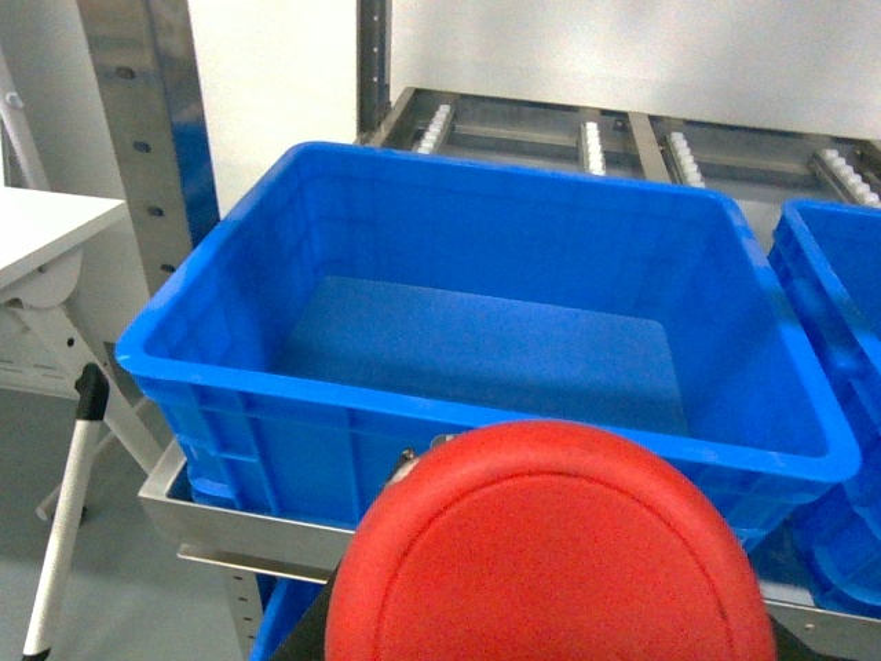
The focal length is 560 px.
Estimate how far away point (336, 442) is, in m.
0.34
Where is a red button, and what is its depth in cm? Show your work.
Position in the image: (551, 550)
Edges: (353, 540), (737, 540)
Size in the image = 737 - 353 = 384 px
True size ~ 5.1 cm
Distance from the camera = focal length * true size / size in the image = 560 * 5.1 / 384 = 7.4 cm
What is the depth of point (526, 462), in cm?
7.4
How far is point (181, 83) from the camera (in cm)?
40.3
